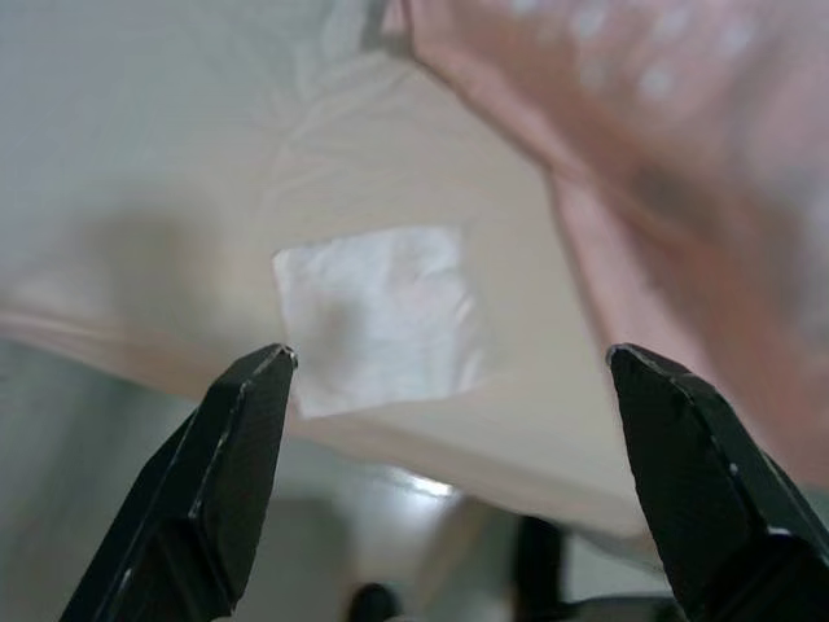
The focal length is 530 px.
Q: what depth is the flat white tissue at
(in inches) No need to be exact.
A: It's 11 inches away.
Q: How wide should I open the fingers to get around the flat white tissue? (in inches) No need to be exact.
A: Somewhere near 4 inches.
